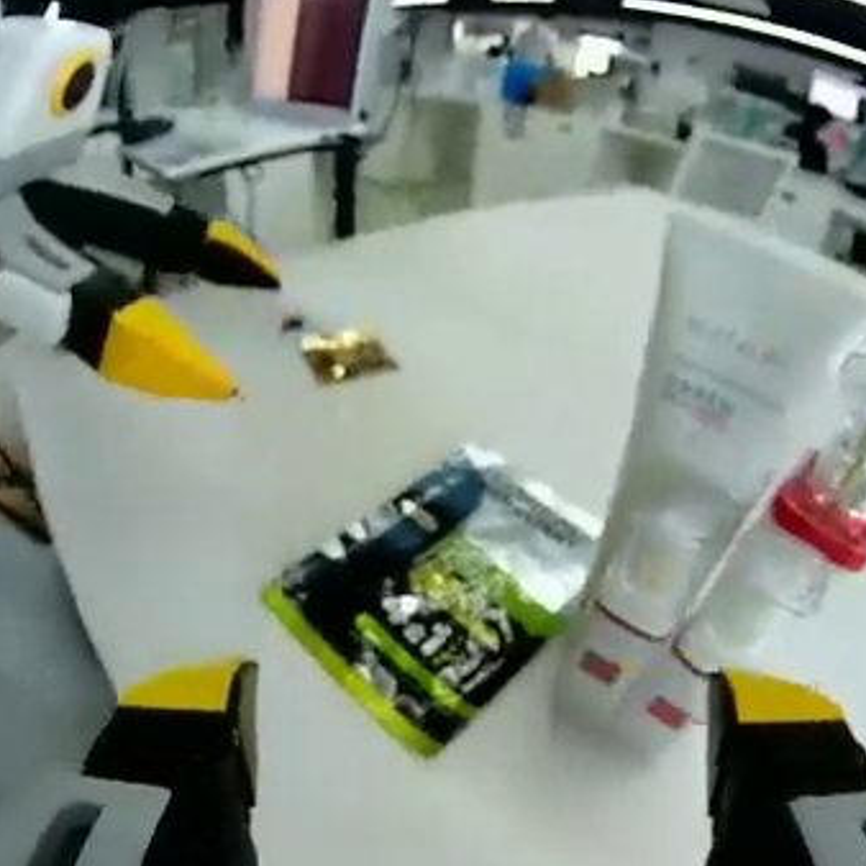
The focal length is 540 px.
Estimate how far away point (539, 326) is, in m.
0.483
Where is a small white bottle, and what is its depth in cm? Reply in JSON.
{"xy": [618, 641], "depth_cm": 15.8}
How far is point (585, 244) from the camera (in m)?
0.692
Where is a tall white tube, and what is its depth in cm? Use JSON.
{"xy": [716, 408], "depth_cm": 14.4}
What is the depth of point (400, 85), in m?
3.360
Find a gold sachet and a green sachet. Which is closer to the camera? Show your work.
Gold sachet: at (344, 352), depth ≈ 41.7 cm
Green sachet: at (441, 608), depth ≈ 24.3 cm
Depths: 24.3 < 41.7
Answer: green sachet
